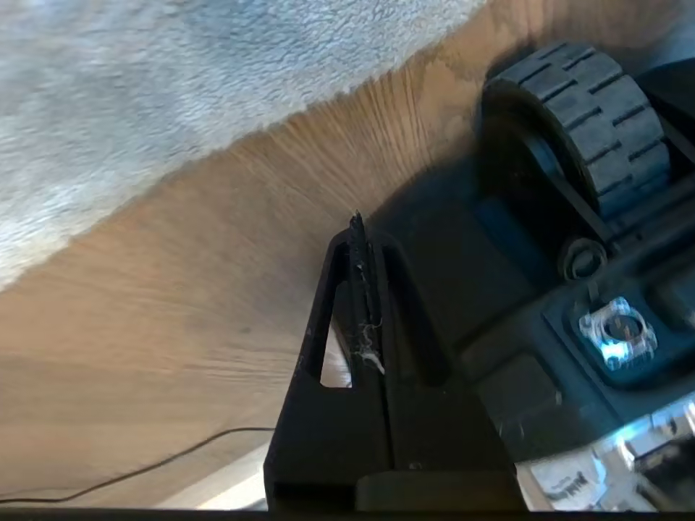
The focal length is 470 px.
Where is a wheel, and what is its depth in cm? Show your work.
Pixel: (569, 89)
Edges: (519, 62), (663, 185)
Span in pixels = sqrt((663 - 519)^2 + (185 - 62)^2) = 189 px
Actual span: about 12.2 cm
Depth = focal length * actual span / span in pixels = 470 * 12.2 / 189 = 30.3 cm
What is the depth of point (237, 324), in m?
0.550
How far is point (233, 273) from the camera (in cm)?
45.4
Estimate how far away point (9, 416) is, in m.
0.490
